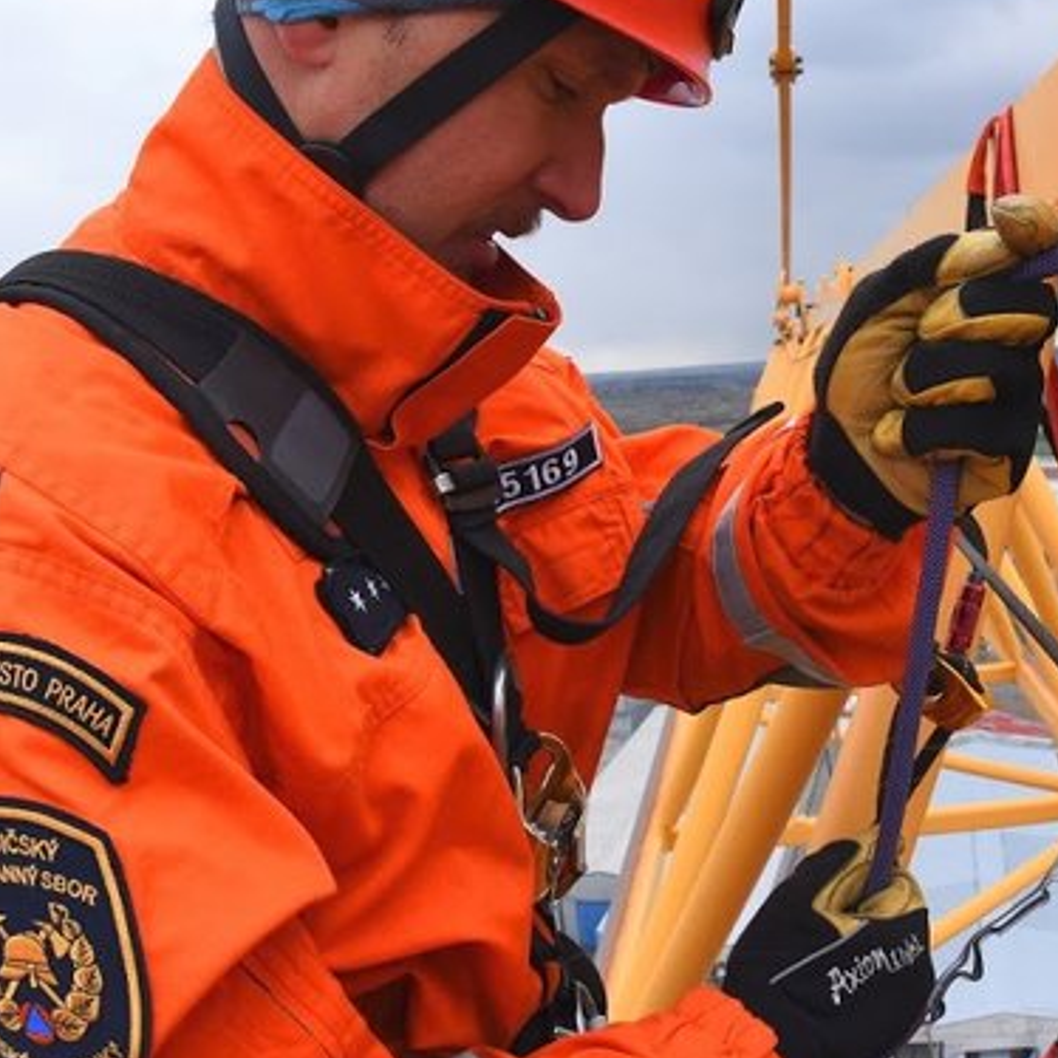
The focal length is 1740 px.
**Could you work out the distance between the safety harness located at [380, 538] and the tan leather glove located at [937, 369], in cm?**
32.5 cm.

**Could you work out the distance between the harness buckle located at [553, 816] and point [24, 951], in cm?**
37.6 cm.

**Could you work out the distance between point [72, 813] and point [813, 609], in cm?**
55.9 cm.

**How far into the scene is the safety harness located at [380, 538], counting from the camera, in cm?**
94.8 cm.

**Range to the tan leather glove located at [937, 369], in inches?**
38.9 in.

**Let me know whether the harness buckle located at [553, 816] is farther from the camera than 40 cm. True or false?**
True.

